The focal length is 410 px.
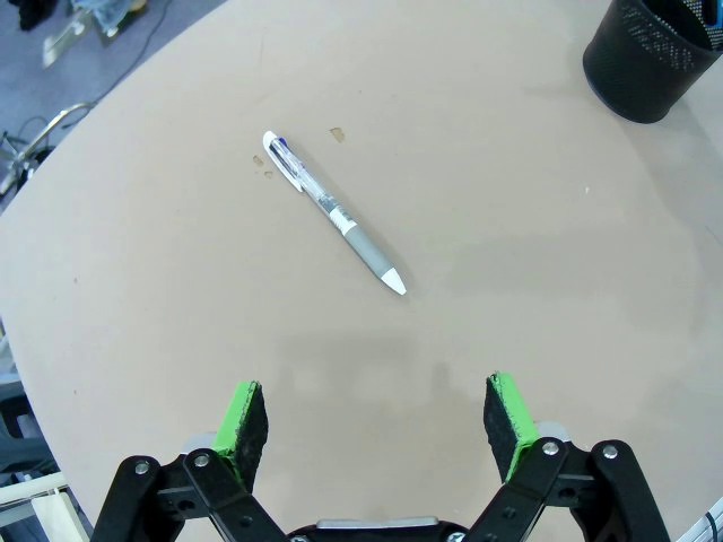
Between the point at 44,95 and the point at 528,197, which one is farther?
the point at 44,95

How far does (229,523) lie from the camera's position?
72mm

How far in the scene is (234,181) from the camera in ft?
0.878

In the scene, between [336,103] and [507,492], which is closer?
[507,492]

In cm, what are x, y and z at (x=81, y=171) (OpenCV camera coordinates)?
(-24.6, -9.3, 29.3)

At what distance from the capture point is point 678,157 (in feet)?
0.736

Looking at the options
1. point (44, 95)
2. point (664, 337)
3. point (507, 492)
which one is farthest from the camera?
point (44, 95)

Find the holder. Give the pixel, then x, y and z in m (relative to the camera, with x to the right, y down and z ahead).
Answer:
(654, 55), at (0.170, -0.128, 0.168)

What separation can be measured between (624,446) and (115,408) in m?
0.314

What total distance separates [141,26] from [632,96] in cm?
182.0

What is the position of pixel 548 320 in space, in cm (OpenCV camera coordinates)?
(11.2, 2.6, 22.7)

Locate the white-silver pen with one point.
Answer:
(333, 211)

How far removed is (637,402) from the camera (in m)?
0.210

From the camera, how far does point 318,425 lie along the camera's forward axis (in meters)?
0.238

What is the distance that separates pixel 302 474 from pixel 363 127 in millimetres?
228

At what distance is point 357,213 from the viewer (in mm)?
252

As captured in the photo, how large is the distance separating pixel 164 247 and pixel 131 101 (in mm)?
147

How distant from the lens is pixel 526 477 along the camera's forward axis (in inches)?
3.15

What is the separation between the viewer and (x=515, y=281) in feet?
0.763
